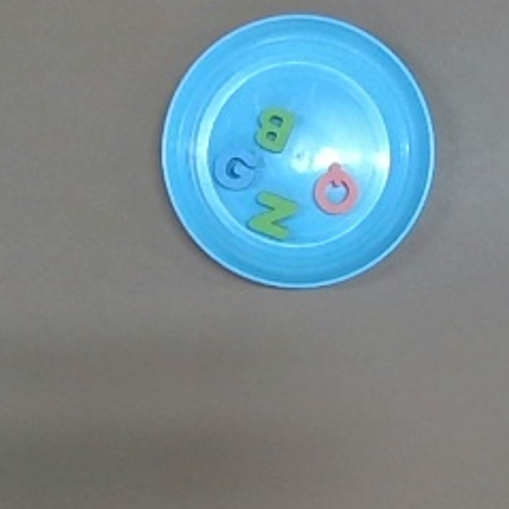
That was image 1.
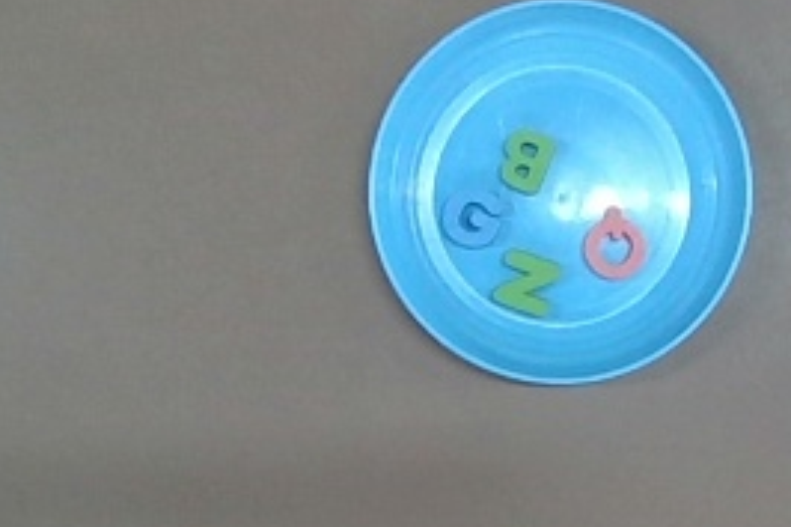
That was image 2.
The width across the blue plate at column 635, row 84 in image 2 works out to 200 mm.
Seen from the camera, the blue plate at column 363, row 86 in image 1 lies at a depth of 612 mm.
